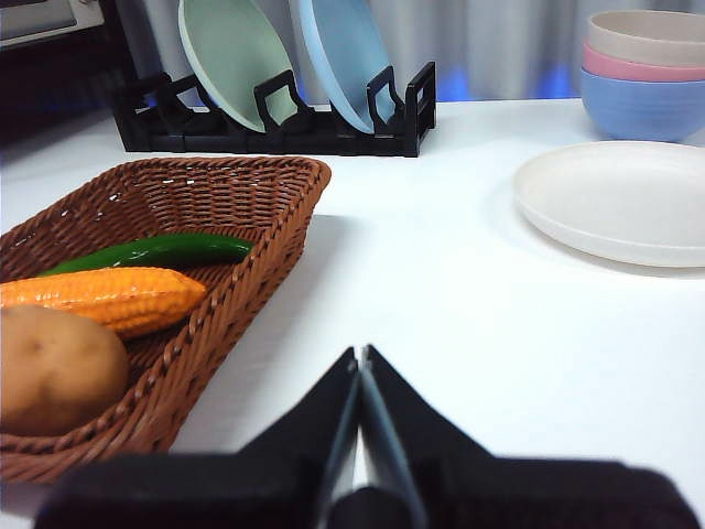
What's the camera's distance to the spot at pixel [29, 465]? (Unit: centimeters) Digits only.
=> 17.1
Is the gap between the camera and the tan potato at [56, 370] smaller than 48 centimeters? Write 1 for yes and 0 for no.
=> 1
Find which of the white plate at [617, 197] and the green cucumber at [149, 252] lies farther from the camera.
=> white plate
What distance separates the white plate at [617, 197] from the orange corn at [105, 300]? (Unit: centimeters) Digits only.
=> 39.9
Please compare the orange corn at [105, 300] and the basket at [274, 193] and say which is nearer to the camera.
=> orange corn
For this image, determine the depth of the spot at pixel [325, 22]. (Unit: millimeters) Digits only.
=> 565
